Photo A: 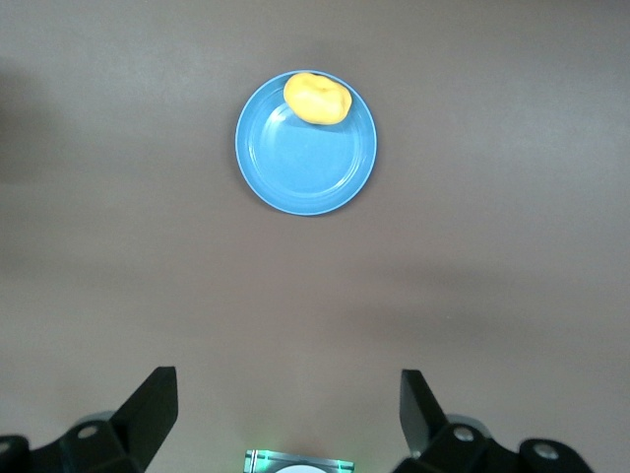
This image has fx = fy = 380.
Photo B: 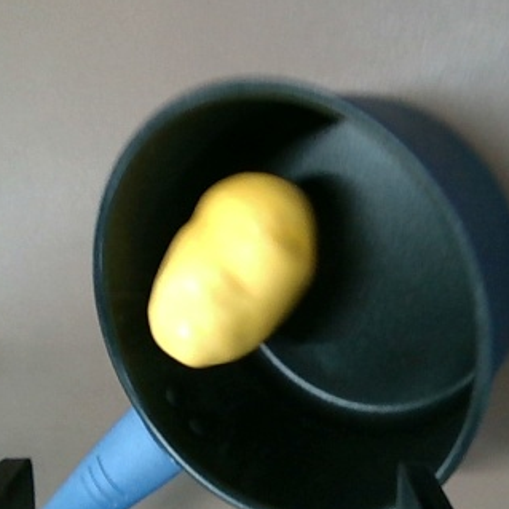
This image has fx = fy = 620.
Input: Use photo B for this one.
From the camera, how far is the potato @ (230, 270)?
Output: 25.8 cm
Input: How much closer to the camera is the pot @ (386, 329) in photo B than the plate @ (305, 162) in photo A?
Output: 27.7 cm
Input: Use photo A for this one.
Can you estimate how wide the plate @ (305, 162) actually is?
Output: 20.2 cm
